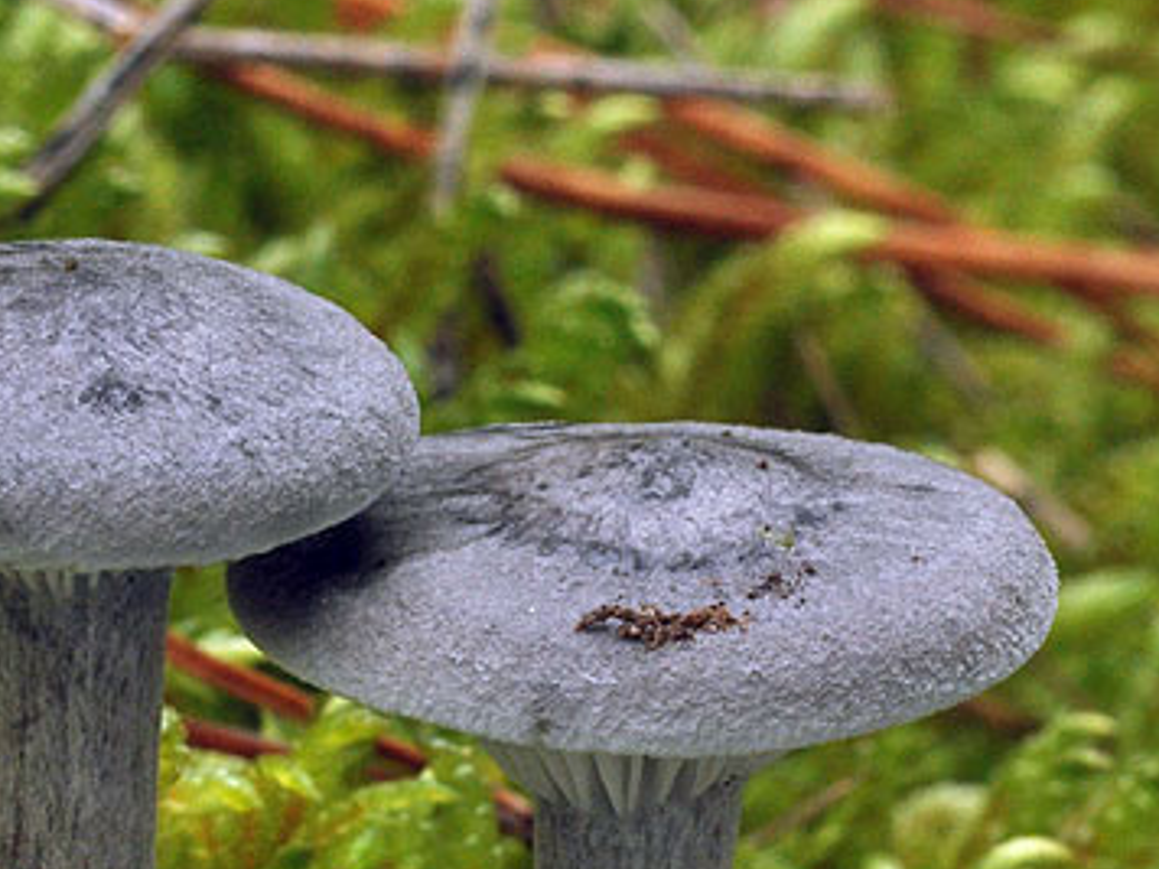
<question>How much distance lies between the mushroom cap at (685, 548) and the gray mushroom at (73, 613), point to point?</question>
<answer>2.5 cm</answer>
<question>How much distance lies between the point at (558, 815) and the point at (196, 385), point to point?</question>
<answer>2.5 cm</answer>
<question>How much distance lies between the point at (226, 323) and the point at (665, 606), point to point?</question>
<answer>2.1 cm</answer>
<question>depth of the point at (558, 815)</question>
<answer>14.4 cm</answer>
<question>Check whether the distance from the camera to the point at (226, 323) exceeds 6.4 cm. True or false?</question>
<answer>True</answer>
